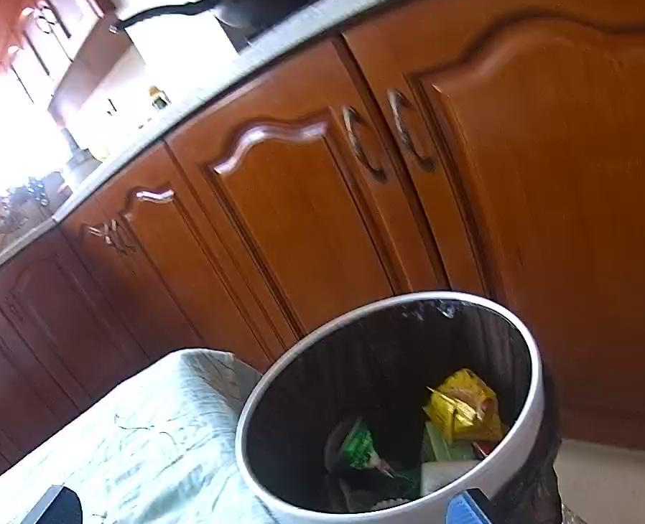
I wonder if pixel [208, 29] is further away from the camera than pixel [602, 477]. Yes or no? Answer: yes
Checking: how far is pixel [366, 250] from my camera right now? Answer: 68.7 cm
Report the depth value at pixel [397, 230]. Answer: 62.8 cm
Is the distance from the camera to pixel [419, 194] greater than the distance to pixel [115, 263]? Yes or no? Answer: no
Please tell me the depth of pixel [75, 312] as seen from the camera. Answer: 143.8 cm
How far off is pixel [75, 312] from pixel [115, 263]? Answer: 33.8 cm
